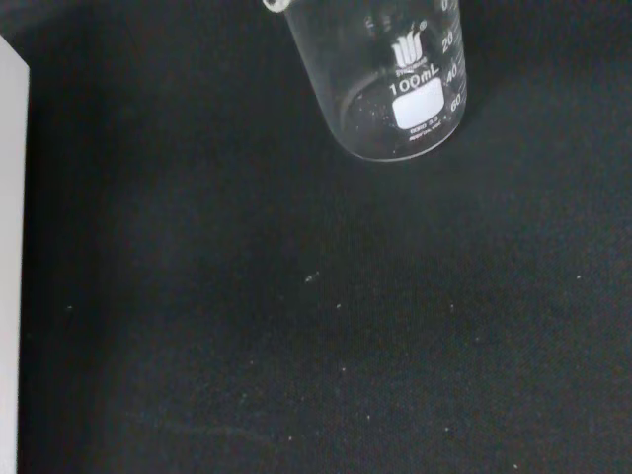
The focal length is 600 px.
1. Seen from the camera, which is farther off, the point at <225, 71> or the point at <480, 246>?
point at <225, 71>
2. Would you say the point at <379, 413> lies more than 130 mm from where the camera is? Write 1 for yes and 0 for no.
1
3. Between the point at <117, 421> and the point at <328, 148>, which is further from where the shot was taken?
point at <328, 148>
